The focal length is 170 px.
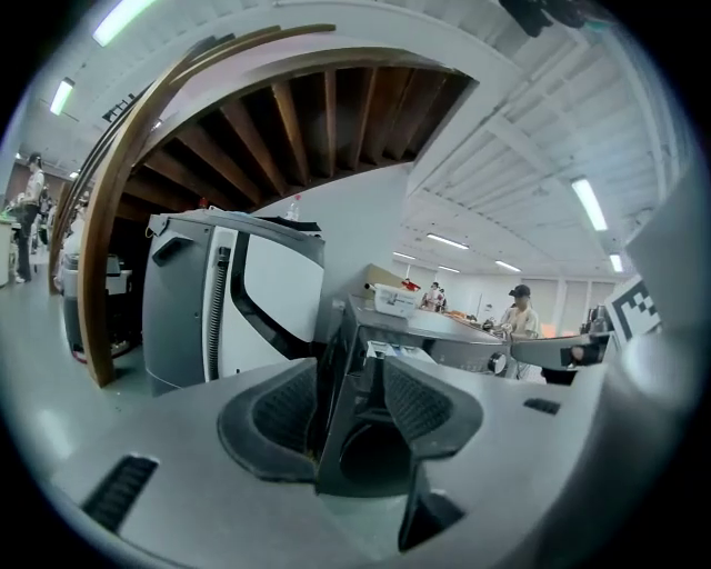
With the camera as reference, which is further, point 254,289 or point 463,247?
point 463,247

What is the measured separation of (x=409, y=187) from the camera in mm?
2147

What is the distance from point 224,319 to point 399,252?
5127 mm

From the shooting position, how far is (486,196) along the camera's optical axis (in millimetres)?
2033

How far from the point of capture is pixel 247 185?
1.184 meters

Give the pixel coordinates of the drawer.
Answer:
(392,351)

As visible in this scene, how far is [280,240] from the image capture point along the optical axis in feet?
1.546

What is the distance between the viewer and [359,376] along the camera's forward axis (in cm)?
38.4

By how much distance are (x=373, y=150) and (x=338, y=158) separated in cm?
37.7

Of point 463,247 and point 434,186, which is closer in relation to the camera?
point 434,186

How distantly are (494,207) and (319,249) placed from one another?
3186 millimetres

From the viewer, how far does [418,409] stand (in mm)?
77

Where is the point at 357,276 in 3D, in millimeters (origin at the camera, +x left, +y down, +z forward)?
(-38, -57, 1854)

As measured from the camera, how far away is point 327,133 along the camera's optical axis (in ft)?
3.191

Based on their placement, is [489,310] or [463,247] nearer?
[463,247]

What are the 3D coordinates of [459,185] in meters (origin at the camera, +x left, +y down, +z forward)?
(-1.569, -1.434, 2.044)

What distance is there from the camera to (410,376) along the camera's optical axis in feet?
0.279

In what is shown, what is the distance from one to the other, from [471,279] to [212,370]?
7278 mm
